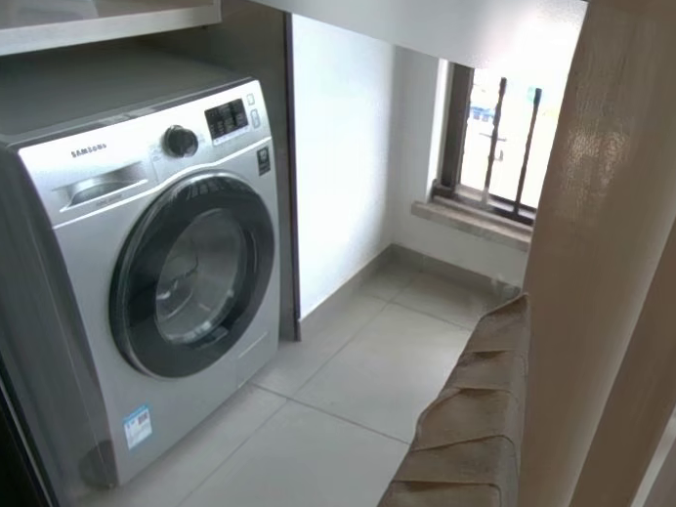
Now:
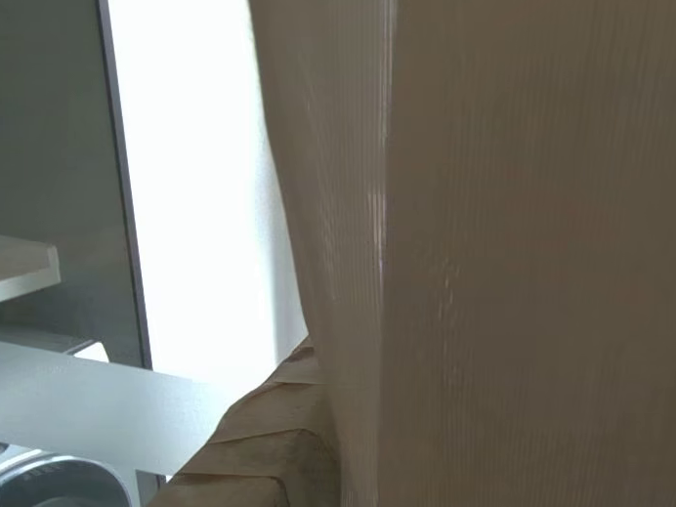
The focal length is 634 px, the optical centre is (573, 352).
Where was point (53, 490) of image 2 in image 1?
[216, 202]
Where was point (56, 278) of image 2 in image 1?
[218, 18]
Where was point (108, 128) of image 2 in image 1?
out of view
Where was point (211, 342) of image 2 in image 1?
[342, 105]
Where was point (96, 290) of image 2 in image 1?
[253, 32]
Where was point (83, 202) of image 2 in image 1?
out of view
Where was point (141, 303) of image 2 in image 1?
[291, 50]
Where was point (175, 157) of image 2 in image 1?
out of view
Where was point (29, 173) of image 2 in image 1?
out of view
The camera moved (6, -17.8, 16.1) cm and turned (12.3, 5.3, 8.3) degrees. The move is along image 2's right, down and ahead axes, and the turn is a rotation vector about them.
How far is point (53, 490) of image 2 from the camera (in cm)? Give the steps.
Match in image 1: (216, 202)
Lens distortion: too large to triangulate
Depth by eye ≈ 120.1 cm
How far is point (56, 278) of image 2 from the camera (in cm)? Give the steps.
Match in image 1: (218, 18)
Lens distortion: too large to triangulate
Depth by eye ≈ 135.3 cm
